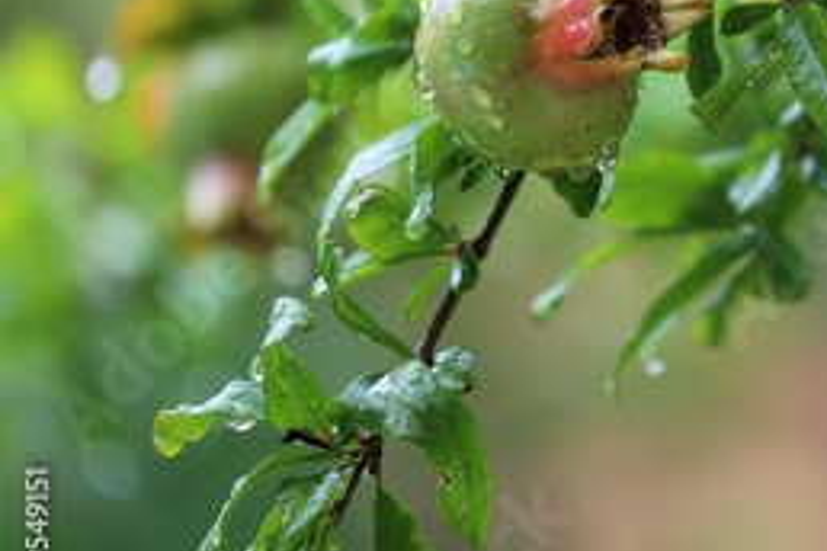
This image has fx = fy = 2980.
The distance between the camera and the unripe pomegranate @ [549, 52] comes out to 597 mm.
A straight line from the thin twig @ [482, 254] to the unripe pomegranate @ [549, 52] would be 55 mm long.
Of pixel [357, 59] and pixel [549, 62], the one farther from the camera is pixel [357, 59].
